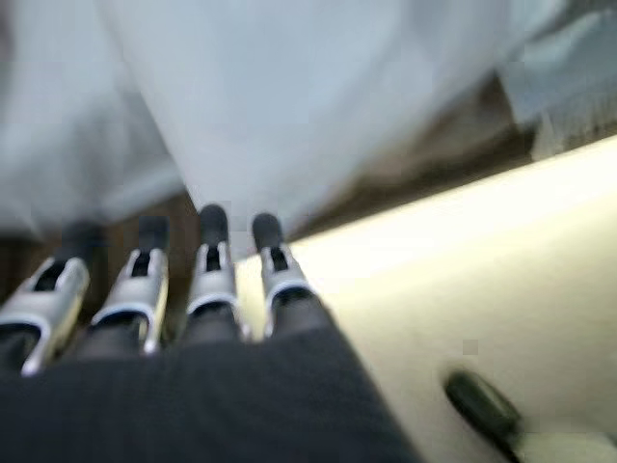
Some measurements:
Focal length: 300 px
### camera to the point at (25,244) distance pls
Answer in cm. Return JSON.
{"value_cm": 71.0}

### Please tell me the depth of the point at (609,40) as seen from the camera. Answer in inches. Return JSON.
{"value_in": 10.3}

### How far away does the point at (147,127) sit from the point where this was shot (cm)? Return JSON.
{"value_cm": 67.4}

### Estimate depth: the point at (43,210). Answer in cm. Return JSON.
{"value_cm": 72.1}

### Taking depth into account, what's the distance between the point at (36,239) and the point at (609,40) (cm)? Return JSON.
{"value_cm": 101.0}

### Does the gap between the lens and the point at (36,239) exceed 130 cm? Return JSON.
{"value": false}

